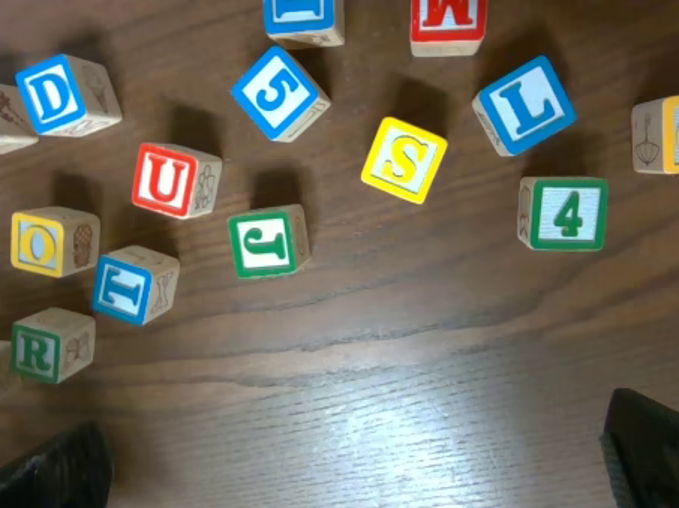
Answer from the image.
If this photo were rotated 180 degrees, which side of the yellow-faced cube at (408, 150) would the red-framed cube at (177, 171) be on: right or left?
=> Right.
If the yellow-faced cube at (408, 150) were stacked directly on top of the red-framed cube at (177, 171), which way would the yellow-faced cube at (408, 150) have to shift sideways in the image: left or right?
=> Left.
